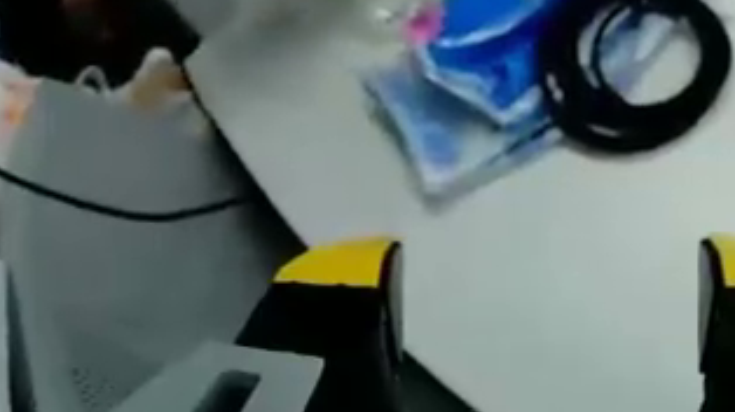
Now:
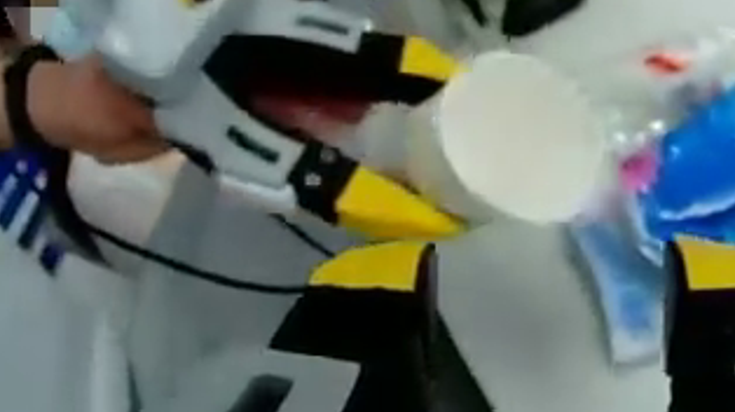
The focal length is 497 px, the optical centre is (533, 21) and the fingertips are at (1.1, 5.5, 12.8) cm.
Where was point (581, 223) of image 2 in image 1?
[377, 74]
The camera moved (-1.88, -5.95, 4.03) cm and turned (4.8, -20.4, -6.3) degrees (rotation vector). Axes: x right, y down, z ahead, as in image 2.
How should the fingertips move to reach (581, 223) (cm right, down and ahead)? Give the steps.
Same point in image 1: (377, 74)
Lens distortion: too large to triangulate
Estimated depth ≈ 26.9 cm
Right of the camera ≈ 2.8 cm
Down from the camera ≈ 11.7 cm
From the fingertips = (right, down, depth) - fingertips = (2.8, 11.7, 26.9) - (1.1, 5.5, 12.8) = (1.7, 6.2, 14.1) cm
Would closing now pinch that exact spot? no
